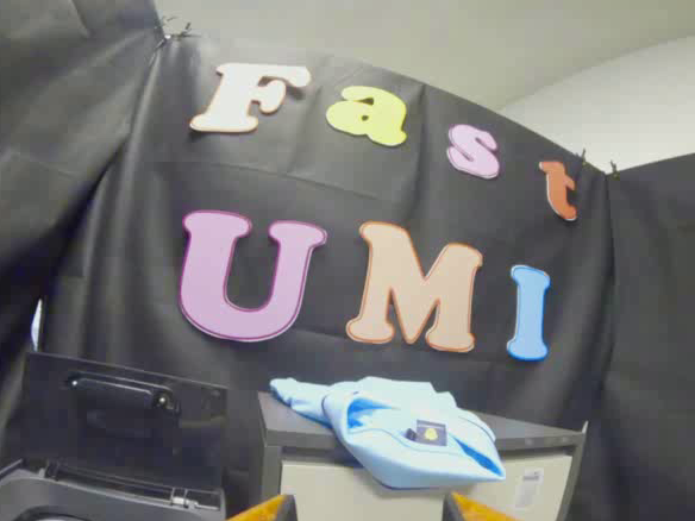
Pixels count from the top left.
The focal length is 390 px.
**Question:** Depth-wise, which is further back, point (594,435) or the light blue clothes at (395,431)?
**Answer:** point (594,435)

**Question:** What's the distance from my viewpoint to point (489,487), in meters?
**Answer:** ~0.329 meters

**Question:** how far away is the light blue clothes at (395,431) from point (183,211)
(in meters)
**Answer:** ~0.715 meters

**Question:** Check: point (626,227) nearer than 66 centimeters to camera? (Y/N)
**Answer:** N

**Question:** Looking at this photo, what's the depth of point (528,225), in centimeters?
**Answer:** ~104.7 centimeters

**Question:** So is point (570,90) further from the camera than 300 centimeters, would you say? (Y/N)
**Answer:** N

